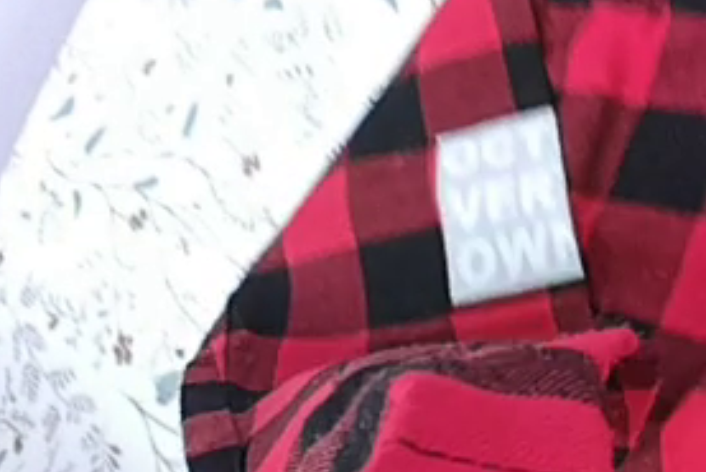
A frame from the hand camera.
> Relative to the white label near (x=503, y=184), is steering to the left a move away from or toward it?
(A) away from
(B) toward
A
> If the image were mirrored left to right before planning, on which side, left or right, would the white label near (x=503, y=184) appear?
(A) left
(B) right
A
